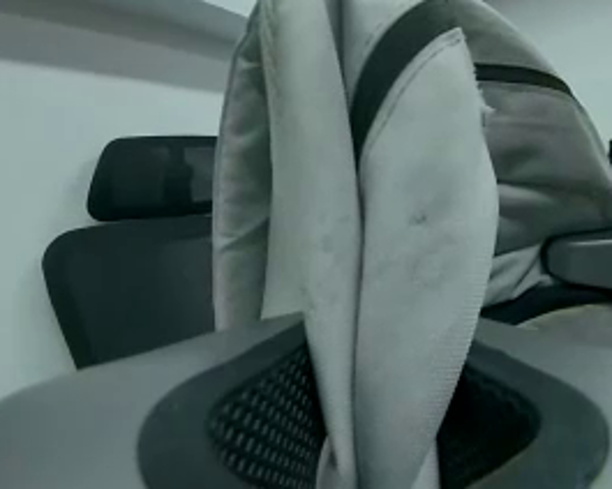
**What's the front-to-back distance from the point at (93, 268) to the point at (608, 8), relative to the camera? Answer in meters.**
1.259 metres

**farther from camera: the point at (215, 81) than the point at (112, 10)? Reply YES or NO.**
YES

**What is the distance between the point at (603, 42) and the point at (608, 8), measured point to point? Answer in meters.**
0.343 metres

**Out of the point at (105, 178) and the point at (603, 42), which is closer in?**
The point at (105, 178)

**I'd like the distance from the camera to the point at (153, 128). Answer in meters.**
0.726 metres

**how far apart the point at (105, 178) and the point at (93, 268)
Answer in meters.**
0.168 metres

